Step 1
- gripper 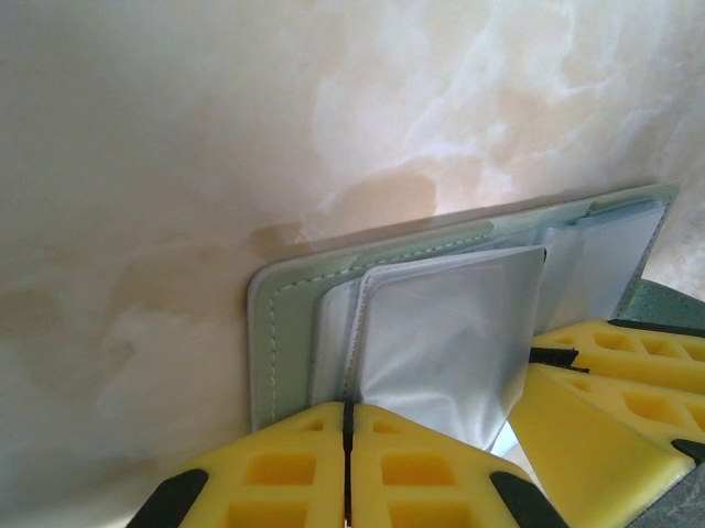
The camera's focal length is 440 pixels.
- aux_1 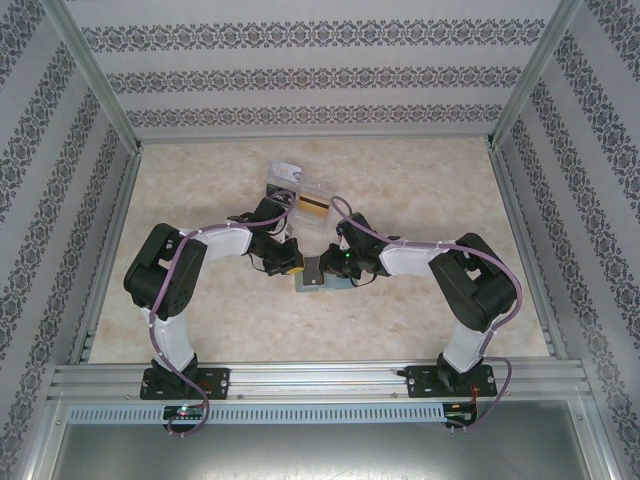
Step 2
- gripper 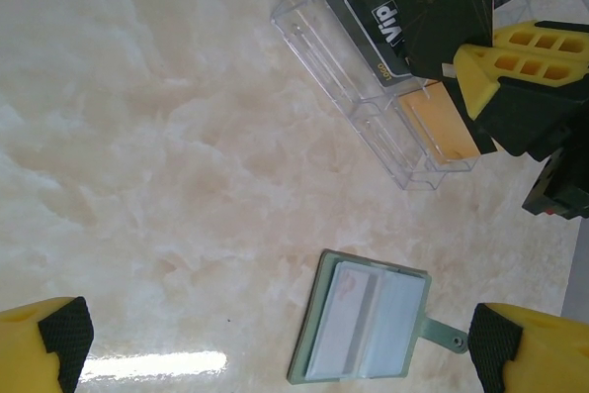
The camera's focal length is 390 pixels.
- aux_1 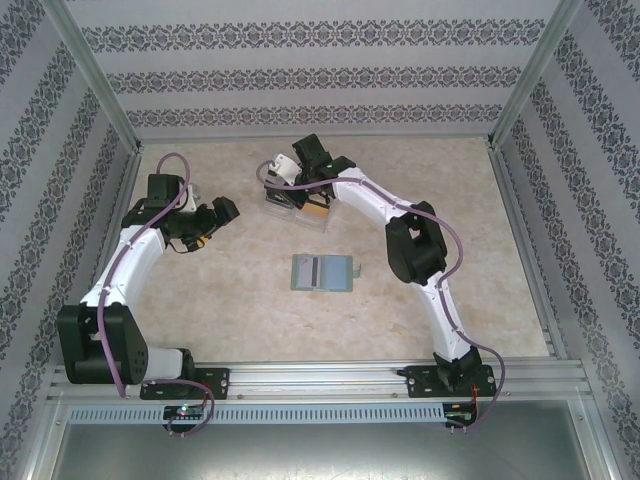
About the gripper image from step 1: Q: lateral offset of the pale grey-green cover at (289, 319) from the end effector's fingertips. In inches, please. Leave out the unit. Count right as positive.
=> -0.4
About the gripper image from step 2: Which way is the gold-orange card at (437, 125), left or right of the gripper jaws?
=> right
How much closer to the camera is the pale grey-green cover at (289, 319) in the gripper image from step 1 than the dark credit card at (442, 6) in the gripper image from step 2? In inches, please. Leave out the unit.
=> 5.5
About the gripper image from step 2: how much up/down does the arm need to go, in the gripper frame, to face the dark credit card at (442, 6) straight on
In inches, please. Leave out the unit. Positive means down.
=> -2.5
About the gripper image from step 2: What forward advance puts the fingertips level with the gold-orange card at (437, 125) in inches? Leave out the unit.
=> 8.8
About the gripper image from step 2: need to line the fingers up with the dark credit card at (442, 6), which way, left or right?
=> right
